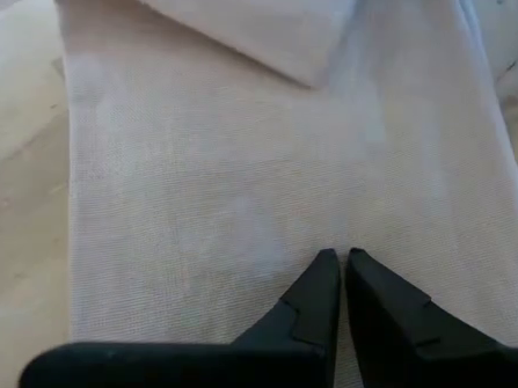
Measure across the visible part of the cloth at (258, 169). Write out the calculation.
Real size ≈ 13.3 cm
Opposite edges: (71, 169), (517, 169)
Size in the image = 517 − 71 = 446 px
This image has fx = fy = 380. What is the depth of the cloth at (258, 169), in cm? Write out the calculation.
Distance from the camera = focal length × real size / size in the image = 380 × 13.3 / 446 = 11.3 cm
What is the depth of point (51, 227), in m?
0.105
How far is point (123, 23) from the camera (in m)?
0.120
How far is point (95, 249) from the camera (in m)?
0.103
